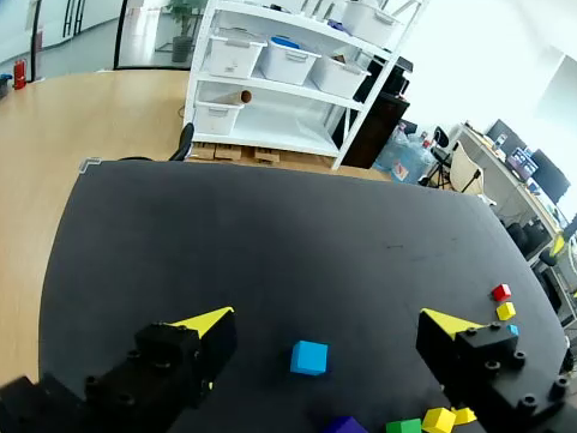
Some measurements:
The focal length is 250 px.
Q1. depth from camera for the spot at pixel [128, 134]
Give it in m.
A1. About 1.56 m.

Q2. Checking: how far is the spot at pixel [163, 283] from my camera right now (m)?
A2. About 0.26 m.

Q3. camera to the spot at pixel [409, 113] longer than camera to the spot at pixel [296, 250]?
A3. Yes.

